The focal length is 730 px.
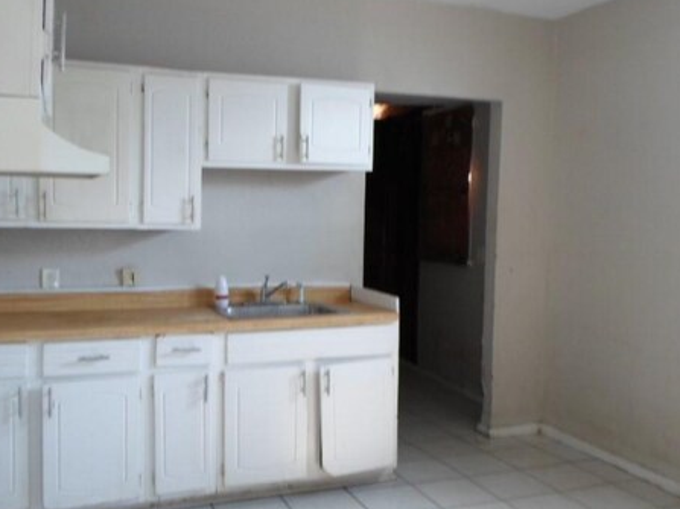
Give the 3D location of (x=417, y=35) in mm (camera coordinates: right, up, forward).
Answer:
(453, 1278, 4267)

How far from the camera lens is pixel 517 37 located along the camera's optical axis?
4.51 m

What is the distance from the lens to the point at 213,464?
3397mm

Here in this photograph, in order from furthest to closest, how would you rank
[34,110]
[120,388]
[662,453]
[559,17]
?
[559,17], [662,453], [120,388], [34,110]

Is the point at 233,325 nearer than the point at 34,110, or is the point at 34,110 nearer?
the point at 34,110

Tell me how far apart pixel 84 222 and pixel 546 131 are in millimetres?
2839

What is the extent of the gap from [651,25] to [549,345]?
6.53 ft

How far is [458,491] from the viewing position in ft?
12.1

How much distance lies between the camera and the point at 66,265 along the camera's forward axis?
3.66 meters

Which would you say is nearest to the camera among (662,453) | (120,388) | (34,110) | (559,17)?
(34,110)

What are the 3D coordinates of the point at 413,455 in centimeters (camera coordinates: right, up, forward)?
(42, -116, 422)

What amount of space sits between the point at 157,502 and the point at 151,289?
3.51 ft

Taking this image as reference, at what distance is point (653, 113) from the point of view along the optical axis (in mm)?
3836

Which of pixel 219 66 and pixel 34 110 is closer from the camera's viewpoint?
pixel 34 110

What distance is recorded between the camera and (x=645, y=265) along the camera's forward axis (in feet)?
12.8

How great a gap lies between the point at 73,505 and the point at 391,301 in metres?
1.78

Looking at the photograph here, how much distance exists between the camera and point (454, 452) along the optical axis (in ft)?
14.0

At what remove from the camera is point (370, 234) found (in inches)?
266

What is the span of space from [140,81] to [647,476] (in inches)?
129

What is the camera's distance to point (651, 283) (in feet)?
12.6

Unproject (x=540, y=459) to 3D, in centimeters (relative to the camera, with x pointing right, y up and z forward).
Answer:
(115, -117, 417)

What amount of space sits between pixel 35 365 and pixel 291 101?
5.70 feet
